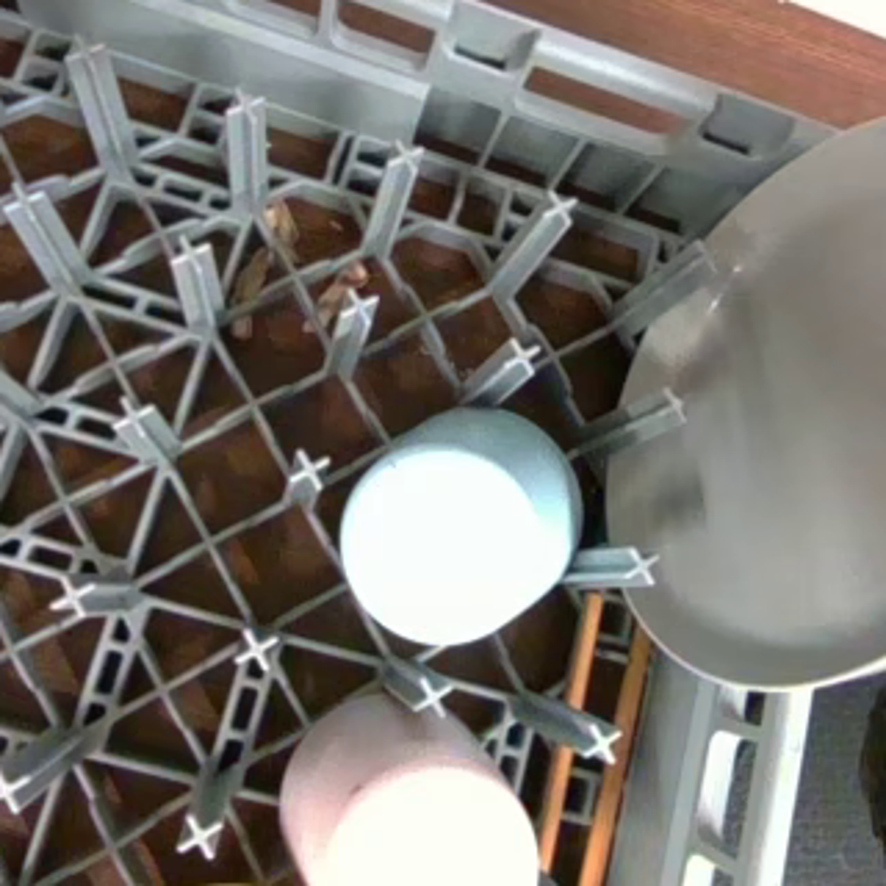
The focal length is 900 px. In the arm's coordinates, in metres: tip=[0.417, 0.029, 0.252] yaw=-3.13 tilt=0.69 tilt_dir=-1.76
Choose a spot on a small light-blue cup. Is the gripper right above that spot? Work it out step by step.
Small light-blue cup: pixel (460, 519)
Spot straight below the gripper: (316, 651)
Offset right in the picture ≈ 0.034 m
Offset up in the picture ≈ 0.040 m
Picture right, in the arm's axes = (cos(yaw), sin(yaw)) = (cos(-3.13), sin(-3.13)) = (-1.000, -0.012)
Picture up, in the arm's axes = (-sin(yaw), cos(yaw)) = (0.012, -1.000)
Move = offset right × picture right + offset up × picture up = 0.034 × (-1.000, -0.012) + 0.040 × (0.012, -1.000) = (-0.034, -0.040) m
New position = tip + move = (0.417, 0.029) + (-0.034, -0.040) = (0.383, -0.011) m
Distance to move = √((-0.034)² + (-0.040)²) = 0.052 m
Lined up (within 0.02 m)? 0.052 ≥ 0.02, so no
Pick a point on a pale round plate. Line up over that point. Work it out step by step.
Pale round plate: pixel (870, 430)
Spot straight below the gripper: (316, 651)
Offset right in the picture ≈ 0.159 m
Offset up in the picture ≈ 0.069 m
Picture right, in the arm's axes = (cos(yaw), sin(yaw)) = (cos(-3.13), sin(-3.13)) = (-1.000, -0.012)
Picture up, in the arm's axes = (-sin(yaw), cos(yaw)) = (0.012, -1.000)
Move = offset right × picture right + offset up × picture up = 0.159 × (-1.000, -0.012) + 0.069 × (0.012, -1.000) = (-0.158, -0.071) m
New position = tip + move = (0.417, 0.029) + (-0.158, -0.071) = (0.259, -0.042) m
Distance to move = √((-0.158)² + (-0.071)²) = 0.173 m
Lined up to begin with (within 0.02 m)? 0.173 ≥ 0.02, so no
